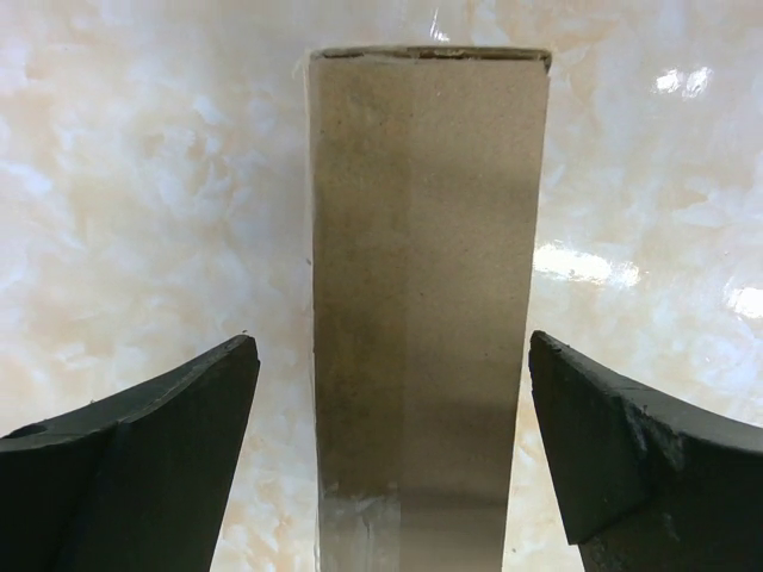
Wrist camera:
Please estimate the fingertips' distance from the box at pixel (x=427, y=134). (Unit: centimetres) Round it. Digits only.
7
